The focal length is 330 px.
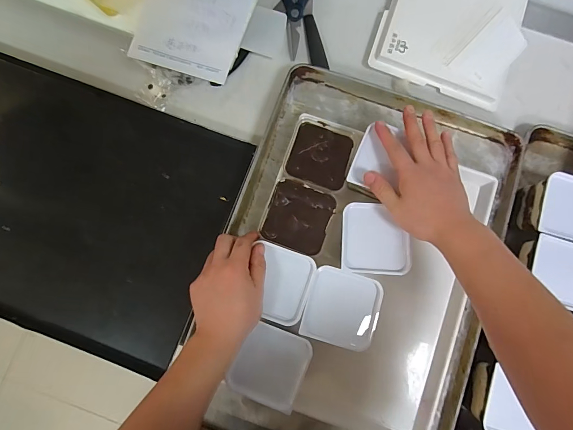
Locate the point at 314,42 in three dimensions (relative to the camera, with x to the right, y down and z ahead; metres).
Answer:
(0.050, -0.306, 0.586)

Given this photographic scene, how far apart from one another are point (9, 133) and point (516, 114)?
0.89 metres

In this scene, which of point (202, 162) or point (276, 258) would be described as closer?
point (276, 258)

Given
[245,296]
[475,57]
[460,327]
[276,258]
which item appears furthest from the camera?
[475,57]

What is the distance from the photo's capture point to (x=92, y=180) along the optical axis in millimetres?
552

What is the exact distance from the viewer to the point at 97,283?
0.53 metres

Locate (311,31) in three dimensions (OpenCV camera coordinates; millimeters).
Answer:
(44, -325, 587)

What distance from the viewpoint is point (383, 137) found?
0.44m

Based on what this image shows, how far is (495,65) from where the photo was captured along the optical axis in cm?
56.8

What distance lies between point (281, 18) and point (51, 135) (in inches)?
17.69

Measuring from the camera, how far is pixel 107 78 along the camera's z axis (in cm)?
56.6

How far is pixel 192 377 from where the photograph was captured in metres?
0.35

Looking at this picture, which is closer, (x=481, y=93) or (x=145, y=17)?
(x=145, y=17)

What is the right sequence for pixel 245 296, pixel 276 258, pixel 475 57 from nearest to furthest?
1. pixel 245 296
2. pixel 276 258
3. pixel 475 57

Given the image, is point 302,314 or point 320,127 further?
point 320,127

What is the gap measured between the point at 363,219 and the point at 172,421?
0.32 m

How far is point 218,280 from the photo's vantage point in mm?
398

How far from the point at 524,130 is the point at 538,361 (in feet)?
1.38

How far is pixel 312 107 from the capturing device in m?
0.56

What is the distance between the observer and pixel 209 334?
37.2cm

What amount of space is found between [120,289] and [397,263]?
0.42 meters

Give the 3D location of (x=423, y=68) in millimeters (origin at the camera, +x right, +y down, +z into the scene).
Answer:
(232, -249, 561)

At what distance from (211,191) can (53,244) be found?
274 millimetres
